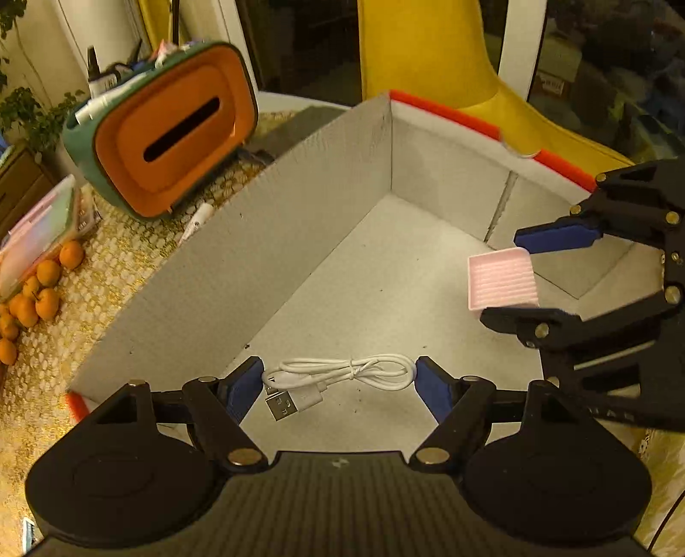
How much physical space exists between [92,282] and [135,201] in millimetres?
118

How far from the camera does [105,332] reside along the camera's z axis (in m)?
0.119

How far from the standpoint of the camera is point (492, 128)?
17.0 centimetres

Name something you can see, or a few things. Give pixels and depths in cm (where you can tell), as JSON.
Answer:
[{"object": "large grey cardboard box", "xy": [300, 223], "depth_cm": 20.6}, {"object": "coiled white USB cable", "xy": [338, 375]}, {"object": "pink case", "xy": [39, 231]}]

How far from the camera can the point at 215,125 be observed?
0.948ft

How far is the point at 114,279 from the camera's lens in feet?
0.906

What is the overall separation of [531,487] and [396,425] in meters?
0.154

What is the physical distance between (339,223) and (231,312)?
0.108 meters

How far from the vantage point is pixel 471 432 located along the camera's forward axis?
0.067 meters

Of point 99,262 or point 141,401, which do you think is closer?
point 141,401

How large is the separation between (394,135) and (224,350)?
8.04 inches

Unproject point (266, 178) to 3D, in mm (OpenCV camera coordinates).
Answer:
(-38, -57, 162)

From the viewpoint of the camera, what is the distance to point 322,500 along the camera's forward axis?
48mm

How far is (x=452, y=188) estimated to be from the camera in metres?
0.233

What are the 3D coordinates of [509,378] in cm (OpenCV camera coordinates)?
(11.9, 6.5, 19.4)

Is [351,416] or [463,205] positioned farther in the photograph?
[463,205]

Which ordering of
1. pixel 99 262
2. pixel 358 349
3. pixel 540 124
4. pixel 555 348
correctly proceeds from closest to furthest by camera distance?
pixel 555 348
pixel 358 349
pixel 99 262
pixel 540 124

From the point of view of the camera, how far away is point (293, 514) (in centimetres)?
4.4
